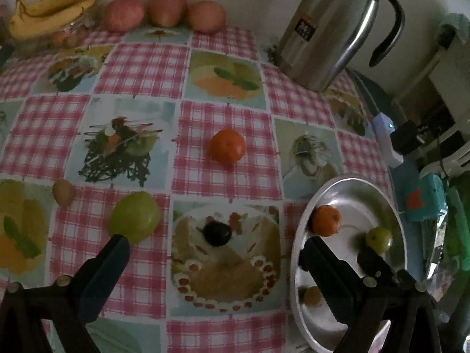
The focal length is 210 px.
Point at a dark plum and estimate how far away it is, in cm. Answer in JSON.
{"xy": [218, 233], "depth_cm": 18.1}
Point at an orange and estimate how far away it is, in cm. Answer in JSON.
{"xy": [226, 146], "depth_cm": 20.8}
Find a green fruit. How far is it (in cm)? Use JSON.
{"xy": [134, 223], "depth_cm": 15.8}
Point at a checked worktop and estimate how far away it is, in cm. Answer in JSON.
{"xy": [142, 78], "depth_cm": 25.4}
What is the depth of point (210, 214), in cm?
20.6
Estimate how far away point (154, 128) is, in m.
0.23
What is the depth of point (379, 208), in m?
0.24
